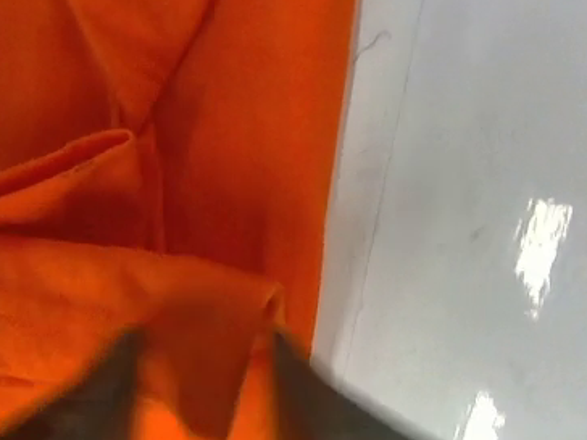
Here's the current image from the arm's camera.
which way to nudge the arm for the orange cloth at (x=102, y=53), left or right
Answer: Left!
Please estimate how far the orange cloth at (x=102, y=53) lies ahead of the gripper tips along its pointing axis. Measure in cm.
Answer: That'd be 8 centimetres.
